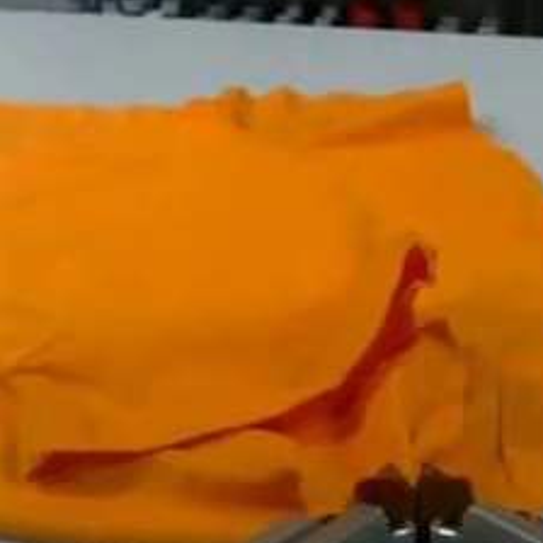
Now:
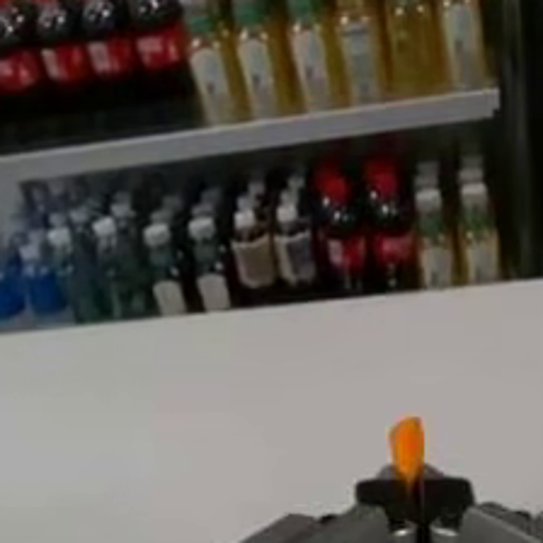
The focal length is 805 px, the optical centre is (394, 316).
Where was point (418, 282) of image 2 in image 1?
hidden
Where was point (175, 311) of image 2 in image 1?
hidden
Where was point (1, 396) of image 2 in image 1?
[116, 46]
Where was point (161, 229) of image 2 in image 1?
hidden
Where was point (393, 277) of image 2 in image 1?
hidden
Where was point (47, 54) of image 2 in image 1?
out of view
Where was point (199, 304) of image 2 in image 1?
hidden
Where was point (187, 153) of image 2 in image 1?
out of view
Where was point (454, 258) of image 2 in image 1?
hidden
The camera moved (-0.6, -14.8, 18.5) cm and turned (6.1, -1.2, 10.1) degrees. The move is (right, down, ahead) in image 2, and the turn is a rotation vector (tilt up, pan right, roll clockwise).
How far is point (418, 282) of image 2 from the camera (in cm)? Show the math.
Match in image 1: hidden, so can't triangulate
Estimated depth ≈ 126.5 cm
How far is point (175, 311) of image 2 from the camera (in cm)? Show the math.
Match in image 1: hidden, so can't triangulate
Estimated depth ≈ 128.7 cm
